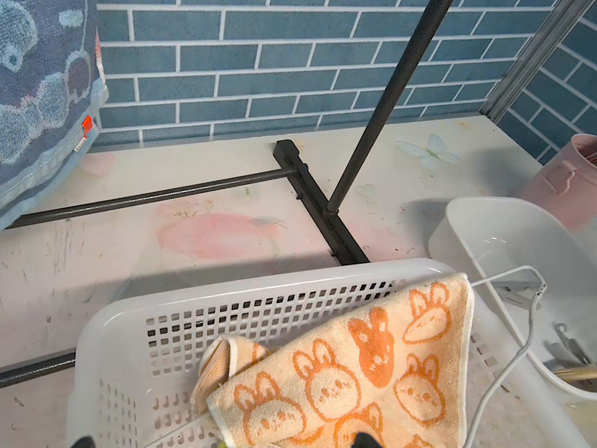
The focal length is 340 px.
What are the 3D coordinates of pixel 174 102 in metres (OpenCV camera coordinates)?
(-0.192, -0.174, 0.501)

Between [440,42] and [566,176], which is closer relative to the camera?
[566,176]

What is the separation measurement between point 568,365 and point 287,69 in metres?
0.52

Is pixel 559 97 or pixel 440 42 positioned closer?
pixel 440 42

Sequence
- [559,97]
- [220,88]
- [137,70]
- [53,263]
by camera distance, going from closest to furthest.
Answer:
[53,263], [137,70], [220,88], [559,97]

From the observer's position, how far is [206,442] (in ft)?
0.91

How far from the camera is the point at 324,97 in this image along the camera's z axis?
0.64m

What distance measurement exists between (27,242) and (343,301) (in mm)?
361

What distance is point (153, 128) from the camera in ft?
1.67

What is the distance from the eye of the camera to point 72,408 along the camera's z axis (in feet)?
0.60

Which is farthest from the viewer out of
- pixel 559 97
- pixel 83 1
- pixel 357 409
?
pixel 559 97

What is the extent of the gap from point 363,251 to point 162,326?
304mm

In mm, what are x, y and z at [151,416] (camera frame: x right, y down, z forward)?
(-131, 162, 274)

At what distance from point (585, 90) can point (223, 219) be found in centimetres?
69.6

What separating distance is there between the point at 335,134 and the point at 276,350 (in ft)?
1.44

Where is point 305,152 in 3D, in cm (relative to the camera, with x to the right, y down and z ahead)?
(0.5, -10.9, 59.1)

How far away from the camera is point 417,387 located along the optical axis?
0.33 metres

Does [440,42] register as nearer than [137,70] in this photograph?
No

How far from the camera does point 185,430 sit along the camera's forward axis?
0.28m

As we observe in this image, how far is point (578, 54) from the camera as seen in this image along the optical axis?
75.0 cm

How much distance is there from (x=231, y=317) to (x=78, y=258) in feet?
0.68

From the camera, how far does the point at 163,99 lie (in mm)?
487

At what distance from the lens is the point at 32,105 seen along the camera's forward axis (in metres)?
0.21
